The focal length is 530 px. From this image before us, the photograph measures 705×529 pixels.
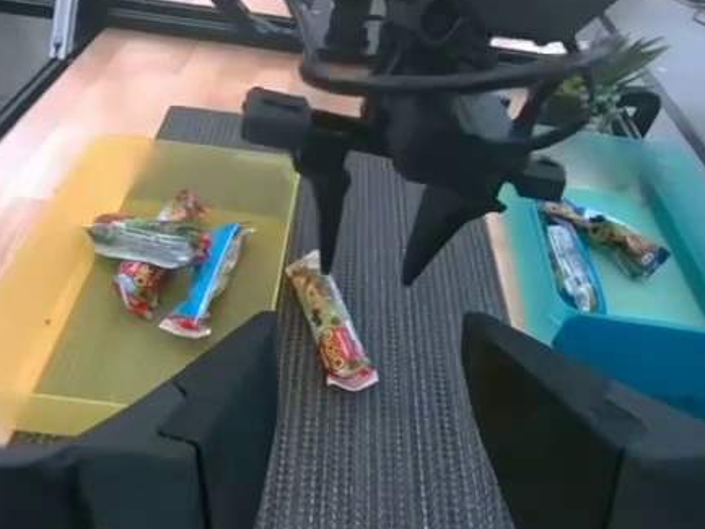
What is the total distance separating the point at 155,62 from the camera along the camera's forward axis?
26.48 inches

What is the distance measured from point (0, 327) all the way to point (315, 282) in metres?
0.223

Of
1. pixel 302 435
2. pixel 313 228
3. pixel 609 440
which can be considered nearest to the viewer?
pixel 609 440

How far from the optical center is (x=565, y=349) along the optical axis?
0.400 meters

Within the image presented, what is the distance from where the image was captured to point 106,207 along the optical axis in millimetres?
463

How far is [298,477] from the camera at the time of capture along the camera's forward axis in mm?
341

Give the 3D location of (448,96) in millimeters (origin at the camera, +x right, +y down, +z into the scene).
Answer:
(44, -77, 241)

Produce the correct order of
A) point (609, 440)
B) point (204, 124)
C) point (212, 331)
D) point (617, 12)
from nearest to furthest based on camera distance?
point (609, 440)
point (212, 331)
point (204, 124)
point (617, 12)

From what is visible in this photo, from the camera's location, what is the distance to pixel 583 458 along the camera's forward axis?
69mm

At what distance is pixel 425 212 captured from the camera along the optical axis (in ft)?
1.080

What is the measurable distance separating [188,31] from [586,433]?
0.788 m

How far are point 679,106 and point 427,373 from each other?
9.314 ft

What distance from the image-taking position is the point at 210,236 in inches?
17.07

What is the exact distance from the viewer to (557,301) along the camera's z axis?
0.397 metres

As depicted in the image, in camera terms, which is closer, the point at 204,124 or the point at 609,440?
the point at 609,440

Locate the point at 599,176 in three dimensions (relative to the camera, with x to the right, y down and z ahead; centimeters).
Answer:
(27.2, -9.7, 58.8)

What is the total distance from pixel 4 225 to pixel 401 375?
1.217 feet

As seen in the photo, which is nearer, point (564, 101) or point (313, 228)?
point (313, 228)

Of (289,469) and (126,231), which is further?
(126,231)

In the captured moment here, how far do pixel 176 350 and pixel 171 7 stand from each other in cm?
57.9

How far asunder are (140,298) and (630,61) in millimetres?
600

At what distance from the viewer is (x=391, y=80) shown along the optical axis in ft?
0.806

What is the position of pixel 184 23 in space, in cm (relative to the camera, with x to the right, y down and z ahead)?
(-23.6, -34.0, 71.9)
